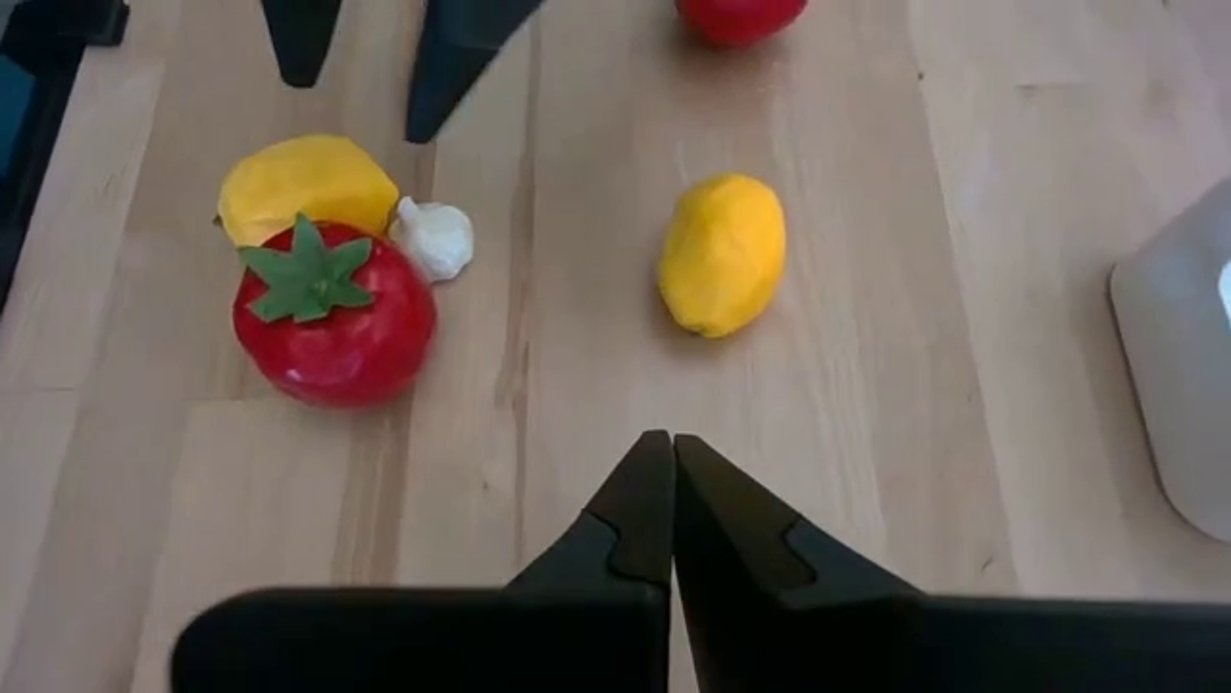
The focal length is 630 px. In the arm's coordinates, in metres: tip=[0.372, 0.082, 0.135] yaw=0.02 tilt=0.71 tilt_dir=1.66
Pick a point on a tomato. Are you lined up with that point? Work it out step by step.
Tomato: at (335, 307)
Spot straight below the gripper: (667, 520)
Offset right in the image: about -0.109 m
Offset up in the image: about 0.063 m
Image right, in the arm's axes = (cos(yaw), sin(yaw)) = (cos(0.02), sin(0.02)) = (1.000, 0.020)
Image up, in the arm's axes = (-sin(yaw), cos(yaw)) = (-0.020, 1.000)
Move = offset right * image right + offset up * image up = -0.109 * (1.000, 0.020) + 0.063 * (-0.020, 1.000) = (-0.110, 0.061) m
New position = tip + move = (0.372, 0.082) + (-0.110, 0.061) = (0.262, 0.143) m
Length of the move = sqrt((-0.110)^2 + 0.061^2) = 0.126 m
Lined up (within 0.02 m)? 0.126 >= 0.02, so no
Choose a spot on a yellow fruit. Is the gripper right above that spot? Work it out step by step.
Yellow fruit: at (724, 253)
Spot straight below the gripper: (667, 520)
Offset right in the image: about 0.023 m
Offset up in the image: about 0.091 m
Image right, in the arm's axes = (cos(yaw), sin(yaw)) = (cos(0.02), sin(0.02)) = (1.000, 0.020)
Image up, in the arm's axes = (-sin(yaw), cos(yaw)) = (-0.020, 1.000)
Move = offset right * image right + offset up * image up = 0.023 * (1.000, 0.020) + 0.091 * (-0.020, 1.000) = (0.021, 0.091) m
New position = tip + move = (0.372, 0.082) + (0.021, 0.091) = (0.393, 0.173) m
Length of the move = sqrt(0.021^2 + 0.091^2) = 0.093 m
Lined up (within 0.02 m)? 0.093 >= 0.02, so no
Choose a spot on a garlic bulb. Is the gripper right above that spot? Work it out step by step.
Garlic bulb: at (433, 237)
Spot straight below the gripper: (667, 520)
Offset right in the image: about -0.093 m
Offset up in the image: about 0.110 m
Image right, in the arm's axes = (cos(yaw), sin(yaw)) = (cos(0.02), sin(0.02)) = (1.000, 0.020)
Image up, in the arm's axes = (-sin(yaw), cos(yaw)) = (-0.020, 1.000)
Move = offset right * image right + offset up * image up = -0.093 * (1.000, 0.020) + 0.110 * (-0.020, 1.000) = (-0.095, 0.108) m
New position = tip + move = (0.372, 0.082) + (-0.095, 0.108) = (0.277, 0.190) m
Length of the move = sqrt((-0.095)^2 + 0.108^2) = 0.144 m
Lined up (within 0.02 m)? 0.144 >= 0.02, so no
